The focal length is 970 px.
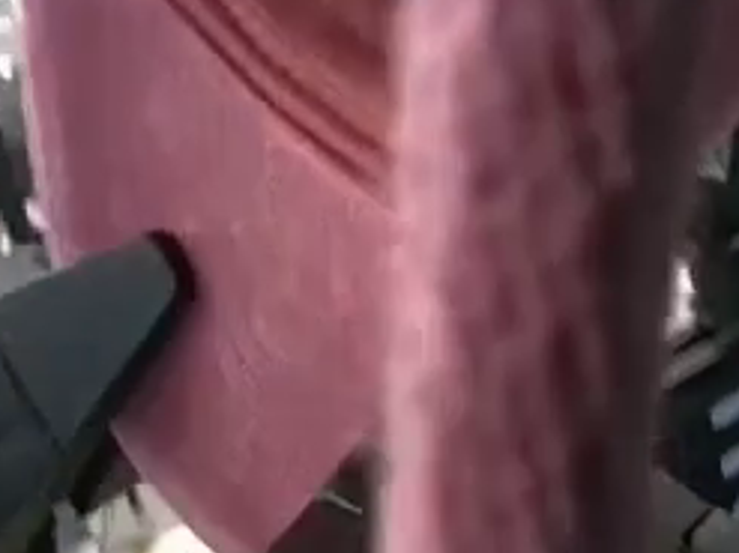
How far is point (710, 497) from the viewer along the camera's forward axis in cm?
76.2

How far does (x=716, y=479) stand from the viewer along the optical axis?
764 mm

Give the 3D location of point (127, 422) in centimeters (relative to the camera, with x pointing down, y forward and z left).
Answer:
(2.7, 18.0, 4.4)

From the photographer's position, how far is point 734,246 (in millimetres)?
787

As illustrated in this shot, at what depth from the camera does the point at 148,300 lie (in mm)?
164

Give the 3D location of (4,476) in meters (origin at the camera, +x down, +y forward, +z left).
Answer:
(0.034, 0.169, 0.062)

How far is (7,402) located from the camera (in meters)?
0.167

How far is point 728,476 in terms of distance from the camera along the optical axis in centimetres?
76.8

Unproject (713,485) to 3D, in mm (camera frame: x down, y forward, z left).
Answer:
(168, 763, -276)

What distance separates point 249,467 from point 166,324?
2.9 cm

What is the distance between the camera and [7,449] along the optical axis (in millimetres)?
168

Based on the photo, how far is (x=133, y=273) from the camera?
0.164 metres

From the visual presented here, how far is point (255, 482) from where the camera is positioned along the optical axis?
0.169 m
